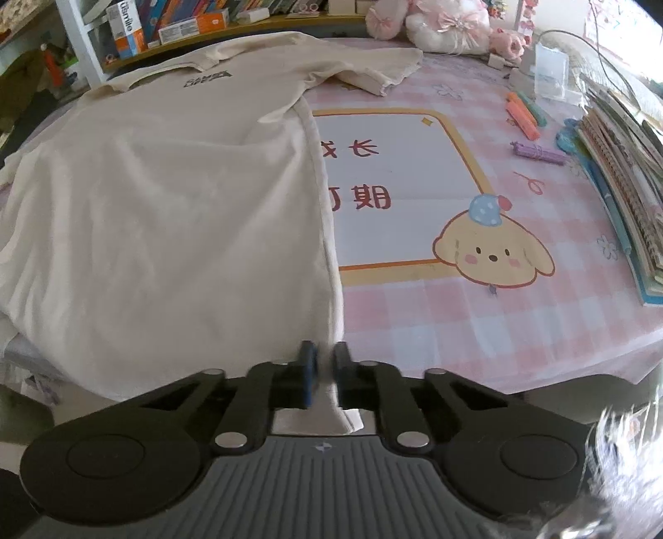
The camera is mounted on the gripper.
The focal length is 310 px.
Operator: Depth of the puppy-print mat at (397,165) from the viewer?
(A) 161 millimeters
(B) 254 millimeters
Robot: B
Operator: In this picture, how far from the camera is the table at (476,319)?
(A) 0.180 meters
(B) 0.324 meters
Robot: A
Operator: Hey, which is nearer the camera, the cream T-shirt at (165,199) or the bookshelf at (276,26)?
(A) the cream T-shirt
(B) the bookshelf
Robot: A
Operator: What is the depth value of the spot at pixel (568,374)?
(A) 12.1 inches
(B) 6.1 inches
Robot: B
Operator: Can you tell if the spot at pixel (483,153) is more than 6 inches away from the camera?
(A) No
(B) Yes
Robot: B
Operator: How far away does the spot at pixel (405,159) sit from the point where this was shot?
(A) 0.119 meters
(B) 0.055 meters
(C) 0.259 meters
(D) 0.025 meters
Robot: C
